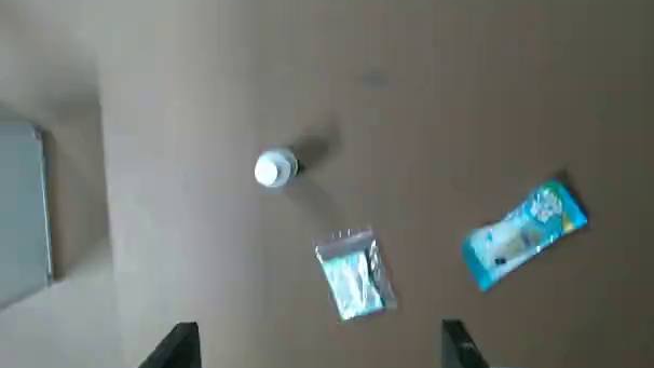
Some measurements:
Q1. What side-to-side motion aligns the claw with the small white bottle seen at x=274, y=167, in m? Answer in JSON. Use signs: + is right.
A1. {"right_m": -0.080}

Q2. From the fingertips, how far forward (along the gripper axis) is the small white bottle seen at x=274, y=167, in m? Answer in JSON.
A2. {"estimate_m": 0.356}

